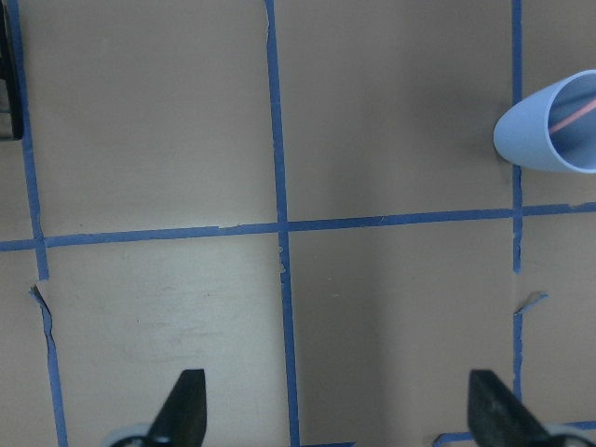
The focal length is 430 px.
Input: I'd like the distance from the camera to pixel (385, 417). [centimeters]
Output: Pixel (385, 417) sits about 46.1 cm away.
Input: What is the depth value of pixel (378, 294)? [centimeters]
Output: Its depth is about 44.6 cm.
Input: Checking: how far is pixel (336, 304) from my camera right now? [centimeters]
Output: 44.6 cm.
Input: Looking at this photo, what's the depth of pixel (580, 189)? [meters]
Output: 0.444 m.
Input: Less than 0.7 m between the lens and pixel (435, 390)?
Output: Yes
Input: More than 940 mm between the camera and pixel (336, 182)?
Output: No
